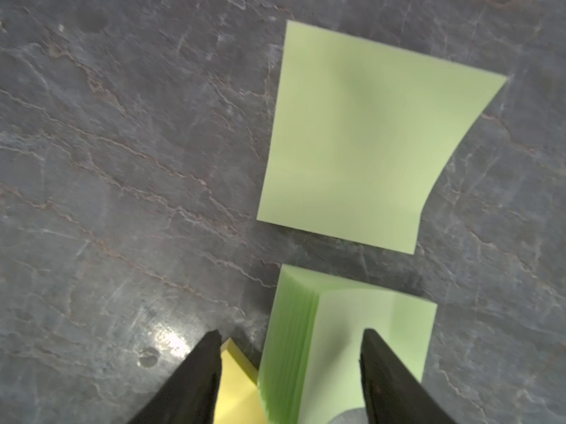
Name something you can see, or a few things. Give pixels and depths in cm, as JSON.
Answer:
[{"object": "flat green sheet", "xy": [357, 140], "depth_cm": 10.6}]

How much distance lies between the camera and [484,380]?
12.6 cm

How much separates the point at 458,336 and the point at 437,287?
2.7 cm

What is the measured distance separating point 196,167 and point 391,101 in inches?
3.62

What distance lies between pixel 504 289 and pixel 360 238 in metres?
0.087

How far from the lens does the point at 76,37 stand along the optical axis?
11.4cm

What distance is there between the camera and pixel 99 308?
0.380 ft

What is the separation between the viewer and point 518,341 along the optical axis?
127mm

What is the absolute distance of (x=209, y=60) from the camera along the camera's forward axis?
0.383 ft

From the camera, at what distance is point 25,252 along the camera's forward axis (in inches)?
4.47

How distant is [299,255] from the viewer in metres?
0.120

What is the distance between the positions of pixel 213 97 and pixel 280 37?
44mm

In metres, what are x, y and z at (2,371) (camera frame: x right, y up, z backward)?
(-0.132, -0.070, -0.114)

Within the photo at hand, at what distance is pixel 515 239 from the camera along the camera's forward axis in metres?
0.126

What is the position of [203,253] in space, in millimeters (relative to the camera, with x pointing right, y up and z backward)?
(-39, -19, -118)
